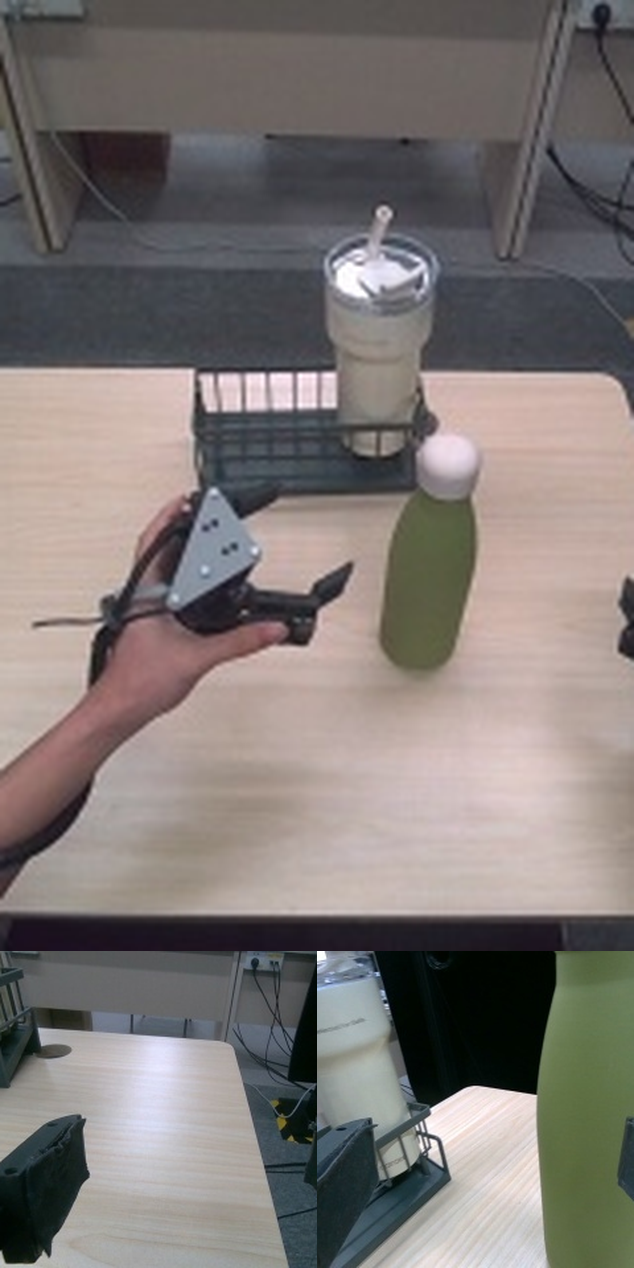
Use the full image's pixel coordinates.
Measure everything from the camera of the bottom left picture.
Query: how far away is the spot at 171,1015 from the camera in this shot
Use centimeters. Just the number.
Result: 160
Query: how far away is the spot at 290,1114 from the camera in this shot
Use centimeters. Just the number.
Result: 144
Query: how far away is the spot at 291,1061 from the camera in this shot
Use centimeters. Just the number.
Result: 138
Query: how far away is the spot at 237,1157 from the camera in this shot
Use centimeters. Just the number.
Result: 24
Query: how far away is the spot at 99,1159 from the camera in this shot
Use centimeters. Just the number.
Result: 23
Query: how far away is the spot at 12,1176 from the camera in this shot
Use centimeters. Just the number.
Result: 6
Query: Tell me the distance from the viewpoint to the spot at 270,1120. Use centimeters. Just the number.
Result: 145
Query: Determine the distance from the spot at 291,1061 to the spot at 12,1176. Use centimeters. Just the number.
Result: 151
